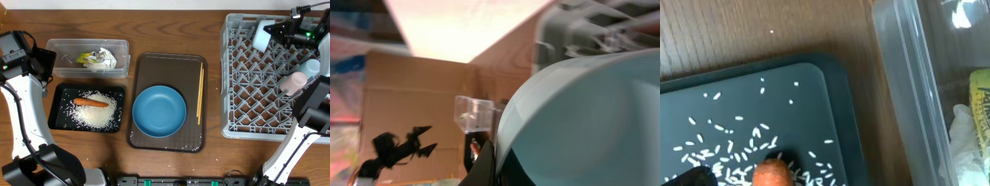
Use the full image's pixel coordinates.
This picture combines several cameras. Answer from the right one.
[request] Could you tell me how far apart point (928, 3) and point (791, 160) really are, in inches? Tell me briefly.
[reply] distance from point (928, 3) to point (791, 160) is roughly 6.8 in
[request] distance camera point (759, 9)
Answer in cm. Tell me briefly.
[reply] Point (759, 9) appears at a camera distance of 27.9 cm.
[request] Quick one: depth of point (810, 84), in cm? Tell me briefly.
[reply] The camera is separated from point (810, 84) by 28.9 cm.
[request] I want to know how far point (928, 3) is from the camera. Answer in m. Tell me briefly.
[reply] In camera coordinates, point (928, 3) has a depth of 0.298 m.
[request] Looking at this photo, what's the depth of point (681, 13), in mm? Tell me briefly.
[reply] Point (681, 13) sits 271 mm from the camera.
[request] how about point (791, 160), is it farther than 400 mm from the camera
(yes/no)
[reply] No.
